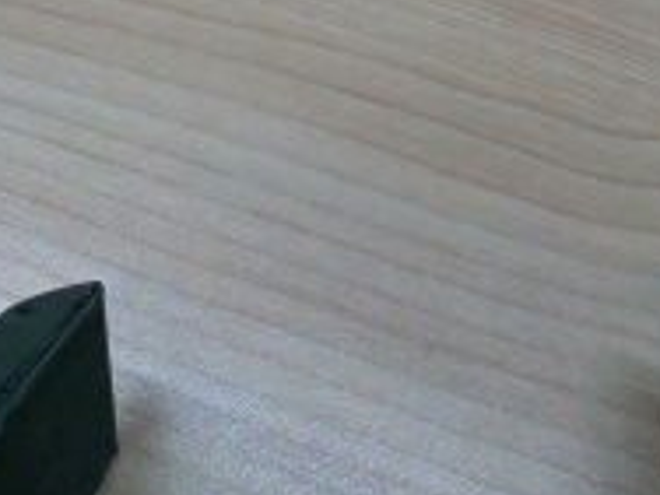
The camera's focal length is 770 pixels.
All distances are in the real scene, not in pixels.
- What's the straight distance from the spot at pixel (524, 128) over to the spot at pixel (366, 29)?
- 3cm
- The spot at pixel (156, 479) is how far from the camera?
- 10cm
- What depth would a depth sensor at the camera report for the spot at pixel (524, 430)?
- 10cm
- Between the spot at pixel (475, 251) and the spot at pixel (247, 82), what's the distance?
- 5cm
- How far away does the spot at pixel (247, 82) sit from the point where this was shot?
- 14cm
